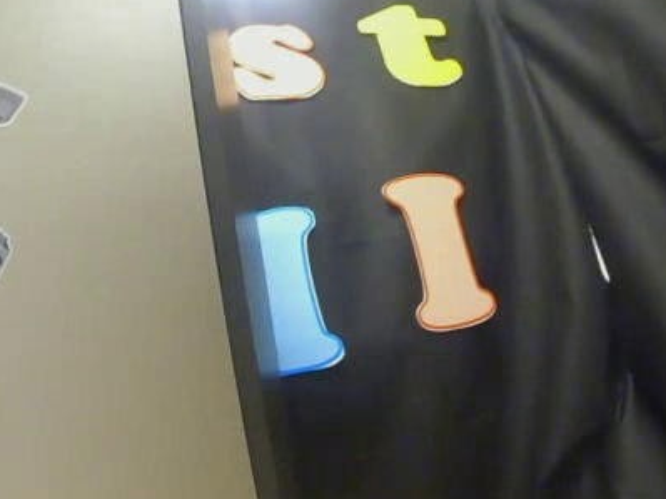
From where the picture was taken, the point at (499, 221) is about ninety-seven centimetres away.
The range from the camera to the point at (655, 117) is seventy-three centimetres.
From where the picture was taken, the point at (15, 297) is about thirty-two centimetres away.
